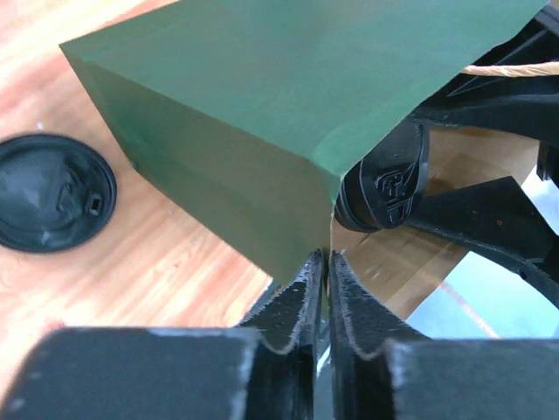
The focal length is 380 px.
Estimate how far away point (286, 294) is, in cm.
9.7
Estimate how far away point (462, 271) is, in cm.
52.3
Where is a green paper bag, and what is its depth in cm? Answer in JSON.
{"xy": [249, 91], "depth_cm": 15.0}
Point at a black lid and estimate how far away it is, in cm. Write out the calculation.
Pixel: (40, 184)
Opposite edges: (39, 133), (39, 252)
Apparent size = 252 - 133 = 119 px
True size: about 9.1 cm
Distance = focal length * true size / apparent size = 380 * 9.1 / 119 = 29.1 cm
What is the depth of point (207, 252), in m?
0.356
